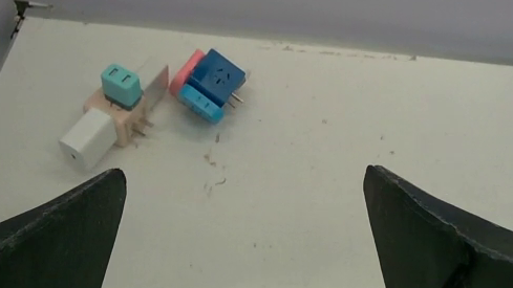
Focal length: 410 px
> How much is the width of the white plug at (x=87, y=141)? Tell me briefly.
6.9 cm wide.
> Now determine: the white plug at (x=87, y=141) or the pink socket cube at (x=183, y=75), which is farther from the camera? Answer in a sentence.
That would be the pink socket cube.
> Looking at this photo, what's the depth of the beige cube socket? Answer in a sentence.
The beige cube socket sits about 50.7 cm away.
